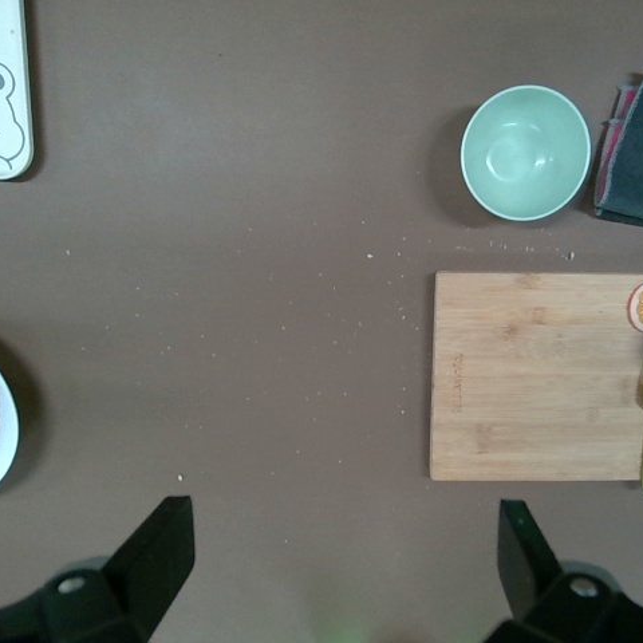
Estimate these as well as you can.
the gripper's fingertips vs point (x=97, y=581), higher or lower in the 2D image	Higher.
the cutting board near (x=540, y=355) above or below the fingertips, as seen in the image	Above.
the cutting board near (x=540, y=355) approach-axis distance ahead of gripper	39.2cm.
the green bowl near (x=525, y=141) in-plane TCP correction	Right: 15.3cm, then up: 19.8cm.
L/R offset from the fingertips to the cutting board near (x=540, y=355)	Right: 18.2cm.
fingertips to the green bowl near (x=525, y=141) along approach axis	37.0cm.
